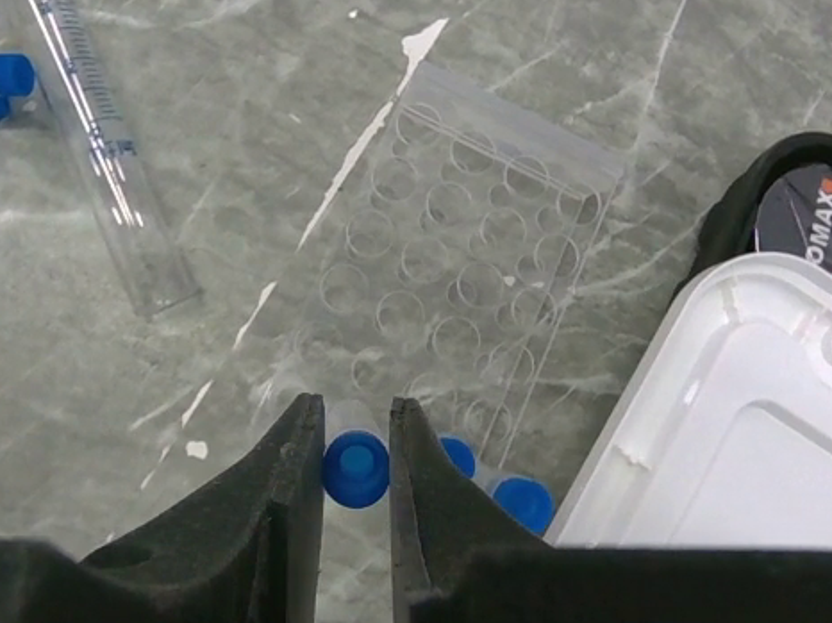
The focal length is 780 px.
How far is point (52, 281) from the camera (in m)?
0.255
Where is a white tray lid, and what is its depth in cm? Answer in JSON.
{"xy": [797, 420], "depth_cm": 24.2}
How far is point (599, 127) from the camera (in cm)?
28.8
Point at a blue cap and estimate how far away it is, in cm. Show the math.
Pixel: (354, 465)
Edges: (355, 431), (355, 507)
Apparent size = 507 − 431 = 76 px
Real size ≈ 1.3 cm
Depth = focal length × real size / apparent size = 780 × 1.3 / 76 = 13.3 cm
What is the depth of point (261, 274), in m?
0.265
